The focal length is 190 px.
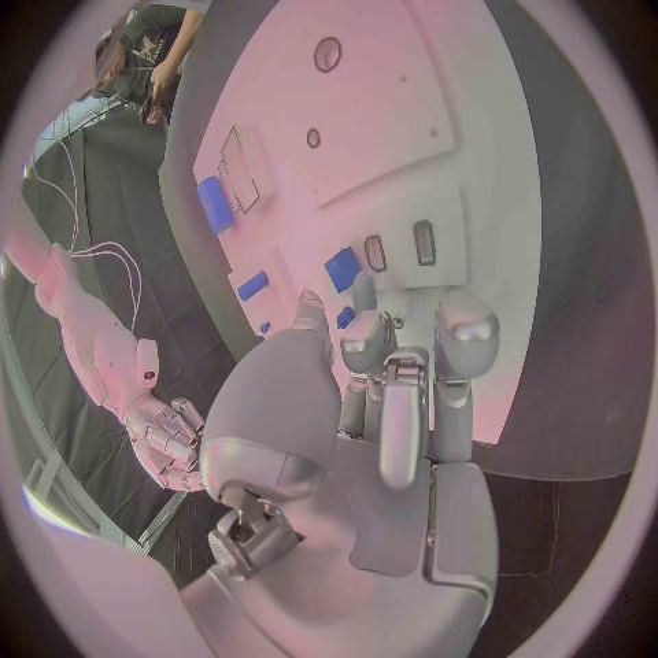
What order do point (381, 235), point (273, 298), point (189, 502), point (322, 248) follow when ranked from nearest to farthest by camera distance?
point (381, 235) < point (322, 248) < point (273, 298) < point (189, 502)

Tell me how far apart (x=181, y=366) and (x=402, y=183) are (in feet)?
3.970

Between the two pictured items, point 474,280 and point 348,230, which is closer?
point 474,280

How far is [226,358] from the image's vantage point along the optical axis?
1060mm

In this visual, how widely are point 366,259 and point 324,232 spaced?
43 mm

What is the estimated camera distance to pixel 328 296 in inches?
7.32

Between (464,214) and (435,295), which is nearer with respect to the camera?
(464,214)

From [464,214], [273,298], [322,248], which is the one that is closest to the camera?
[464,214]

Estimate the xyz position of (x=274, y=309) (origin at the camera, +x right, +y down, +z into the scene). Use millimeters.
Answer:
(-80, -24, 251)

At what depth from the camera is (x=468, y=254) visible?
0.309 feet

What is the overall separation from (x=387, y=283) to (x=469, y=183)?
8.0cm

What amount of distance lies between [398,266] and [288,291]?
0.135m

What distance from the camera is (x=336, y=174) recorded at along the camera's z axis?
115 mm

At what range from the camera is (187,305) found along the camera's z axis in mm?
859

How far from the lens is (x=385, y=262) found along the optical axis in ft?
0.420

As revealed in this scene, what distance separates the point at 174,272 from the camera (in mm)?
779

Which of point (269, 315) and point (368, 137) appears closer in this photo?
point (368, 137)

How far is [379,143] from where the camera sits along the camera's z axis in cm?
8.8

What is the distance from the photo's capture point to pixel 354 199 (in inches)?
4.77

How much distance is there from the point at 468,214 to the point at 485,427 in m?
0.166

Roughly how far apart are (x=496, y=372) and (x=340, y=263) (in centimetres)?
14.3

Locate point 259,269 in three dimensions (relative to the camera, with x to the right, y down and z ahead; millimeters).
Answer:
(-96, -65, 232)

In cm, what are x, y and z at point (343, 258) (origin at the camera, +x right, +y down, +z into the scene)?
(0.8, -4.2, 13.2)
